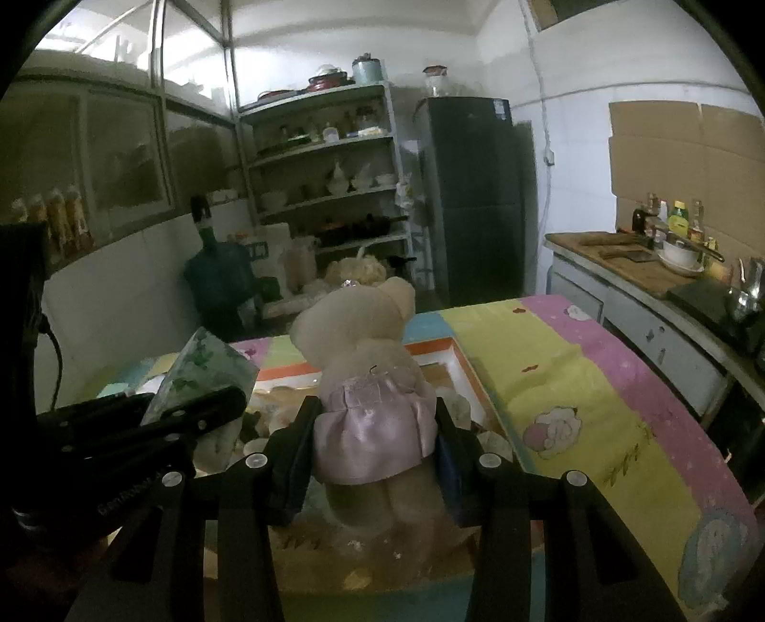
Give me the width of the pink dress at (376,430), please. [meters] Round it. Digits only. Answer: 0.04
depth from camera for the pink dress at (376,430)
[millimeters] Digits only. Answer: 90
